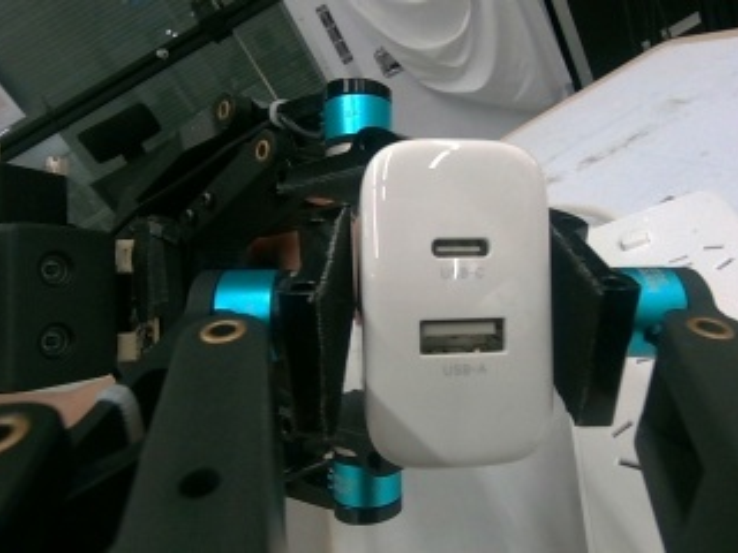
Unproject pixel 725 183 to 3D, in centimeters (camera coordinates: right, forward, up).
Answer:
(21.5, 28.8, 5.6)

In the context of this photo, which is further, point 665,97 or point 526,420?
point 665,97

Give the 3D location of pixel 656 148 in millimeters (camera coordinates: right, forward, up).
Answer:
(221, 370, 98)

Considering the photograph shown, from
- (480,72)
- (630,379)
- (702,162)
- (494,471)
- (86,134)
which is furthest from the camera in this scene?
(86,134)

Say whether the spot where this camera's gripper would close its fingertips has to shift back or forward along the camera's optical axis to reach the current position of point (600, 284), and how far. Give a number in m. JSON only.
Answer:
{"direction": "back", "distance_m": 0.035}

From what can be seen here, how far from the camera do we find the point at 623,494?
14.0 centimetres

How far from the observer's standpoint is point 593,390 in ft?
0.269

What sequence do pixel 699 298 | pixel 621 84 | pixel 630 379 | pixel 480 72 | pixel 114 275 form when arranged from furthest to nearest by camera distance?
1. pixel 480 72
2. pixel 621 84
3. pixel 630 379
4. pixel 114 275
5. pixel 699 298

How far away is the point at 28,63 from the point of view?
1.819 metres

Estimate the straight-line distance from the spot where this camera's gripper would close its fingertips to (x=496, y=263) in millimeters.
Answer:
28

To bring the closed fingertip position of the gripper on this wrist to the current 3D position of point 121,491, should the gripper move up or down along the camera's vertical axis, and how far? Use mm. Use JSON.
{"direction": "down", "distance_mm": 19}

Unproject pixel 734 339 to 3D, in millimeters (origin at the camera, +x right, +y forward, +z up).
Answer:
(51, 66, -9)

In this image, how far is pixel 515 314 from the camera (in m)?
0.087

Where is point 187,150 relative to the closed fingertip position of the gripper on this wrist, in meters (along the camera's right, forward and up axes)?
(-0.065, 0.029, 0.041)

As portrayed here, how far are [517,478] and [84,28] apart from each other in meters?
2.116

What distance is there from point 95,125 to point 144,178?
2.037 metres

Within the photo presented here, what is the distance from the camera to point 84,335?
0.463ft

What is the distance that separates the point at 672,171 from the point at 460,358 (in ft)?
1.060

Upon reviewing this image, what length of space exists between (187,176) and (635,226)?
21.1 cm

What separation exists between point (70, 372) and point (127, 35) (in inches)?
79.67

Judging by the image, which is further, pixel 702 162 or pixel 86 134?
pixel 86 134

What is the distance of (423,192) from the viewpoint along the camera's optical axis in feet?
0.281

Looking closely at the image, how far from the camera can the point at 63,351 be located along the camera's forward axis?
13.6 centimetres

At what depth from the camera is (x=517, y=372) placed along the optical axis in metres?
0.086

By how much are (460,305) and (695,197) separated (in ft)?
0.714

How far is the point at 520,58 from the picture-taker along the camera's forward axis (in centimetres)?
161.1

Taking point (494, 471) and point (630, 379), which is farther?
point (494, 471)
